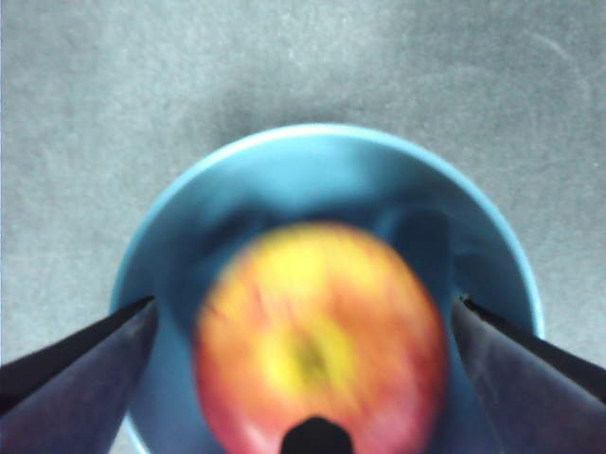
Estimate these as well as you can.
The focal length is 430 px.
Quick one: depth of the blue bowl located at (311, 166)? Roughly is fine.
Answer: roughly 138mm
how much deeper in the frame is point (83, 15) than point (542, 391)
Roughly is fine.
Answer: roughly 104mm
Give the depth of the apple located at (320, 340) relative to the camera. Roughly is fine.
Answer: roughly 108mm
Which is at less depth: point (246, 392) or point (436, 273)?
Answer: point (246, 392)
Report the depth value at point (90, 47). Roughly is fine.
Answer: roughly 181mm
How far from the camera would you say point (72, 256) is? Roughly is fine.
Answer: roughly 183mm
